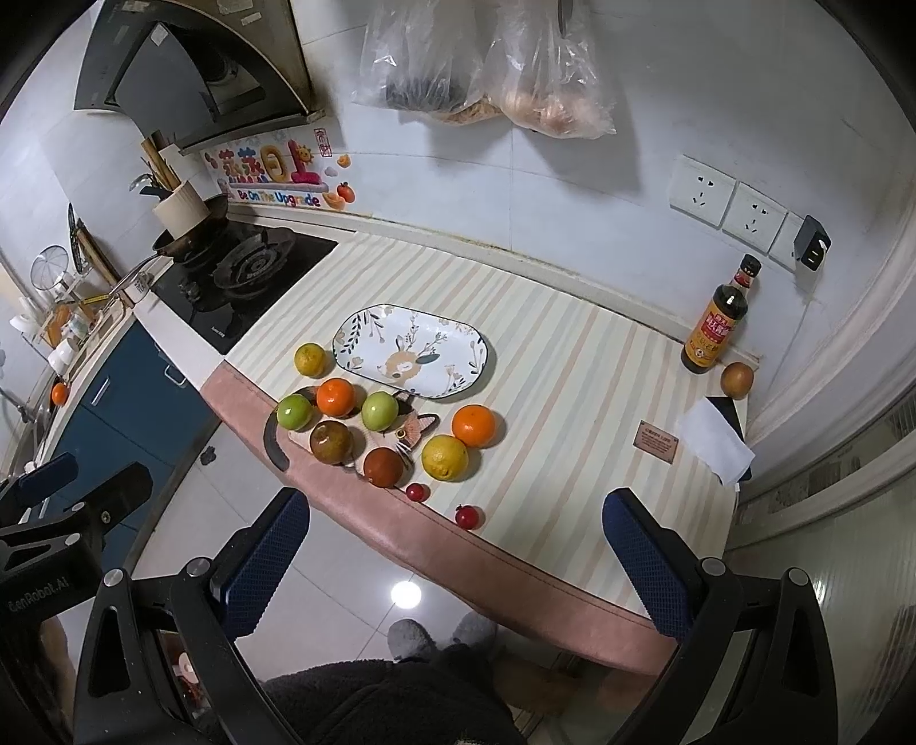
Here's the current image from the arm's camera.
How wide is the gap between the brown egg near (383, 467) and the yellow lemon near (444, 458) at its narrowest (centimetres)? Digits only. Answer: 2.9
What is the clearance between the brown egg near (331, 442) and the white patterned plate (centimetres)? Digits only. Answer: 10.7
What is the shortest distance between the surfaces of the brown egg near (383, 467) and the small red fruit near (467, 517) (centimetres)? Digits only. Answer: 8.9
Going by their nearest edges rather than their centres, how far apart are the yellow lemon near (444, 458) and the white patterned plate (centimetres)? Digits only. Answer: 9.6
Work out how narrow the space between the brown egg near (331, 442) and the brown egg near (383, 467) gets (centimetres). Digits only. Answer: 3.8
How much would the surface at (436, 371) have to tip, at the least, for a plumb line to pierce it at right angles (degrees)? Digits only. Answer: 2
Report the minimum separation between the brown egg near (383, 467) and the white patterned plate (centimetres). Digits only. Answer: 11.3
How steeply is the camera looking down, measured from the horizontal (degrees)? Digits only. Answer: 56
